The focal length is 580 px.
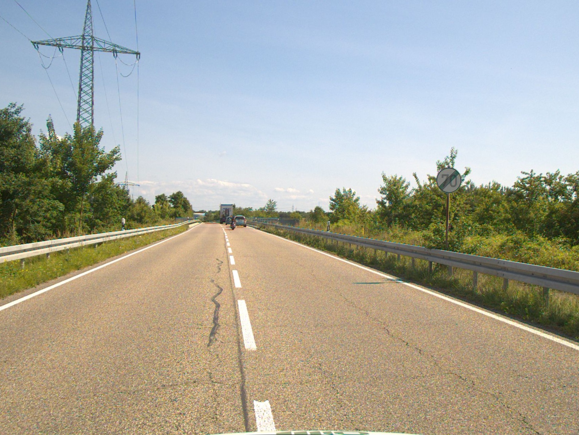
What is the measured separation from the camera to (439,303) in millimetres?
10351

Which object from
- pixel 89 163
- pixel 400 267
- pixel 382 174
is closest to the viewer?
pixel 400 267

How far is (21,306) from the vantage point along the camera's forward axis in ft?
31.2

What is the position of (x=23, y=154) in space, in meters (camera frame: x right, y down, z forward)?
(-13.22, -2.95, 29.06)

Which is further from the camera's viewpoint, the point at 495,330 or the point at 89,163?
the point at 89,163

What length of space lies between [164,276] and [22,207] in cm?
1755

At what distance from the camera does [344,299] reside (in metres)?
10.8

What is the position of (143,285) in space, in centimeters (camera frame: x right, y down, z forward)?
(-315, 139, 1267)

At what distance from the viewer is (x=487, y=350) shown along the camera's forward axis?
22.4 feet

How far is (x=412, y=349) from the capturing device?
690cm

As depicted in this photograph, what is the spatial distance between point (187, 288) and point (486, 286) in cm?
595

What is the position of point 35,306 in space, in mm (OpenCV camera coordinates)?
(-4154, 1379, 9566)

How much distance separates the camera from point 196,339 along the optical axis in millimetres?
7225

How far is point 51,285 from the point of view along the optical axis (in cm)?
1240

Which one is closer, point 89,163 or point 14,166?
point 14,166

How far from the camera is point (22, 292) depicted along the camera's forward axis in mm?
11150

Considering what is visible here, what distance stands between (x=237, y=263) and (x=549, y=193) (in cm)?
1479

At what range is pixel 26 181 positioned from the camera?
29401 mm

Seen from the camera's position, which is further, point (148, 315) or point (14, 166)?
point (14, 166)

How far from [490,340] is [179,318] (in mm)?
4377

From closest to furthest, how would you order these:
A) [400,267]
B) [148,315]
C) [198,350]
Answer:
[198,350] < [148,315] < [400,267]

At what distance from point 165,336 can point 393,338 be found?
114 inches

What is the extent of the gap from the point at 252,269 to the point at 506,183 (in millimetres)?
14990
